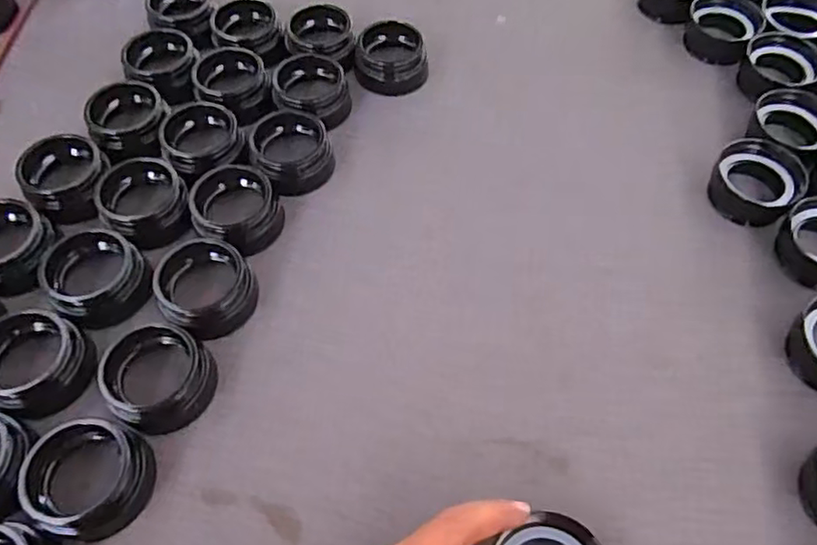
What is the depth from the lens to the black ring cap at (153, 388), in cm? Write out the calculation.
Edge pixels: (96, 380), (218, 380)
Physical size across the view ≈ 7.8 cm
Apparent size = 218 - 96 = 122 px
Focal length ≈ 620 px
Depth = focal length * physical size / apparent size = 620 * 7.8 / 122 = 39.6 cm
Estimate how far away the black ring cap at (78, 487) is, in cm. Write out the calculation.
Edge pixels: (17, 482), (156, 481)
Physical size across the view ≈ 8.3 cm
Apparent size = sqrt((156 - 17)^2 + (482 - 481)^2) = 139 px
Depth = focal length * physical size / apparent size = 620 * 8.3 / 139 = 37.0 cm
